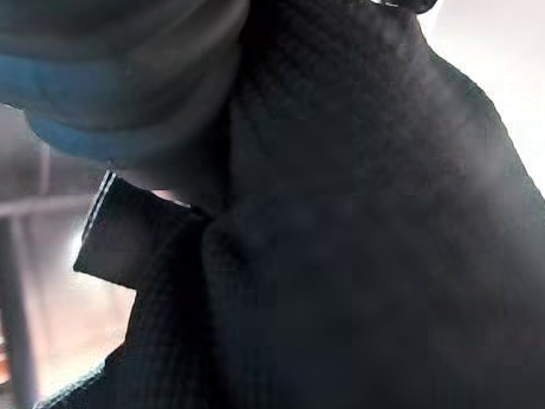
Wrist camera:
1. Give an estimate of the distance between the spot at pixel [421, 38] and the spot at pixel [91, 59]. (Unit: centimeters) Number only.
5.6
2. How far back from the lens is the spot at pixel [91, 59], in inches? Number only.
2.1
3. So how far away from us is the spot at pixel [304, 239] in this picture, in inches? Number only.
2.2
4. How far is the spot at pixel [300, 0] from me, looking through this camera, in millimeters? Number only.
63
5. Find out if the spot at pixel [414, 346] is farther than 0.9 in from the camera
Yes.
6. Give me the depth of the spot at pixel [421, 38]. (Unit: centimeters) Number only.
6.8
